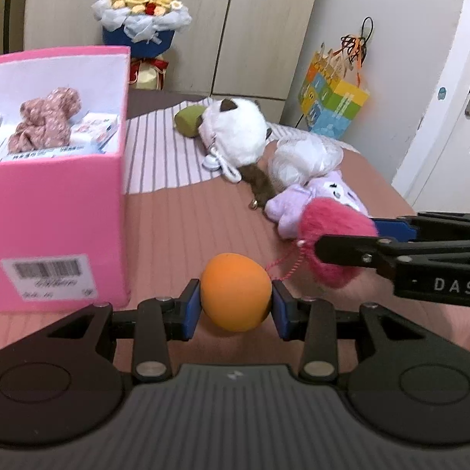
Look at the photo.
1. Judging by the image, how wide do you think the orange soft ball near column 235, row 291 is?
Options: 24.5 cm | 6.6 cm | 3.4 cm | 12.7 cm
3.4 cm
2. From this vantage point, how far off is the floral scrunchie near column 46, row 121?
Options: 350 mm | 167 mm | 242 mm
242 mm
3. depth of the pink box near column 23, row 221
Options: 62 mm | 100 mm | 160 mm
100 mm
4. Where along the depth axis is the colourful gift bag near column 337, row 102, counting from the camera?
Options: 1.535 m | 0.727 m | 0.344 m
0.727 m
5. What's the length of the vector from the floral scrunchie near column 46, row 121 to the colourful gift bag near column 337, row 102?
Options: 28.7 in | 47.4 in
28.7 in
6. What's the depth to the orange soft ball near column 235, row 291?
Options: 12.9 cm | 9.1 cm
12.9 cm
